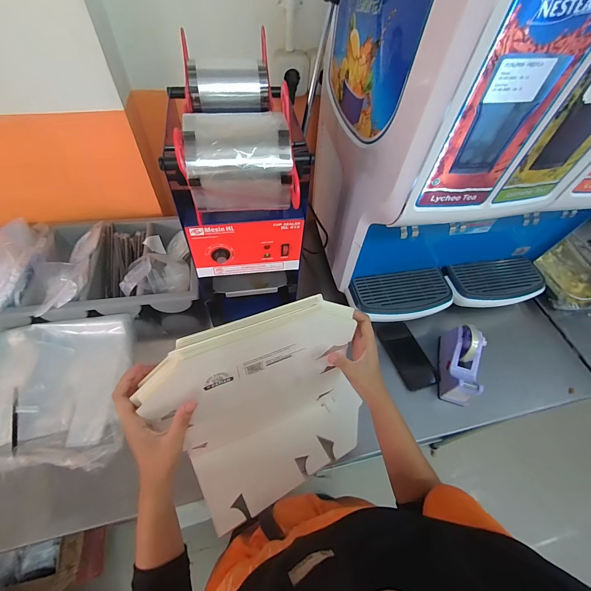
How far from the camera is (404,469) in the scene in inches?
17.10

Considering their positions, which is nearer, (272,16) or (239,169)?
(239,169)

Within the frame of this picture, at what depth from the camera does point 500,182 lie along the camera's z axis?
433 millimetres

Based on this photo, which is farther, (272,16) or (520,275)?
(520,275)

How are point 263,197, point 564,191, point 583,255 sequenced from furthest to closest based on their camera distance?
point 583,255, point 564,191, point 263,197

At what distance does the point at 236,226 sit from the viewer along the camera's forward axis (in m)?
0.505

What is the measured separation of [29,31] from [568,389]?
1.341 m

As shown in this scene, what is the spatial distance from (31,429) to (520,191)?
0.963 meters

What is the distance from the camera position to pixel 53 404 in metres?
0.626

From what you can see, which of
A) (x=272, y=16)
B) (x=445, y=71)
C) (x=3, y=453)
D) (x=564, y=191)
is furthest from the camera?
(x=272, y=16)

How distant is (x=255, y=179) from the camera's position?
0.388 meters

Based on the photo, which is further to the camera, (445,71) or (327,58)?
(327,58)

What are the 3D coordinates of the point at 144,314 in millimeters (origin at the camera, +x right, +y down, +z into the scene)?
(-378, 47, 764)

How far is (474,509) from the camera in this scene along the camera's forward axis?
0.367 metres

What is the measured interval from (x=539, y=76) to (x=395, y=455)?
1.612ft

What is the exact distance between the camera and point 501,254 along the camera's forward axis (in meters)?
0.824

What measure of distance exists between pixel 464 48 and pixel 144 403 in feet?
1.645

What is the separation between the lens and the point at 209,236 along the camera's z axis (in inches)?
19.97

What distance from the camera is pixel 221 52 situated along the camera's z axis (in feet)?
2.248

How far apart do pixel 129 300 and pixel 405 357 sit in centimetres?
69.6

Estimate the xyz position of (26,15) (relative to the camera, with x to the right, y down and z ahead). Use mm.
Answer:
(-456, -474, 516)

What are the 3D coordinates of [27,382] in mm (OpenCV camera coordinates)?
(-557, 181, 633)

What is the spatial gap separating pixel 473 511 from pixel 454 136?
44.8 centimetres
